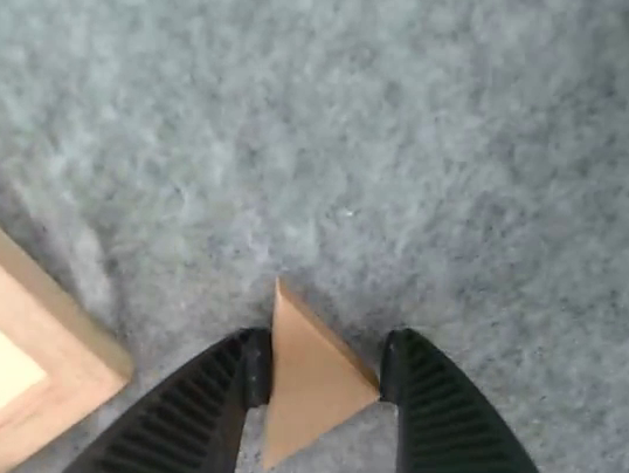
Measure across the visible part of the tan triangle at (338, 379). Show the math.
Actual span ≈ 2.3 cm
Endpoints: (273, 374), (378, 382)
Apparent span = sqrt((378 - 273)^2 + (382 - 374)^2) = 105 px
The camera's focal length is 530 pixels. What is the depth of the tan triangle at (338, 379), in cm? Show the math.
Distance = focal length * actual span / apparent span = 530 * 2.3 / 105 = 11.6 cm
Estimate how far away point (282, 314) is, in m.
0.11
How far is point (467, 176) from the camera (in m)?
0.11
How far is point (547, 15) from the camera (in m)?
0.10
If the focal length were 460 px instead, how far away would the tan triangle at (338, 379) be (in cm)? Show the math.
Distance = focal length * actual span / apparent span = 460 * 2.3 / 105 = 10.1 cm
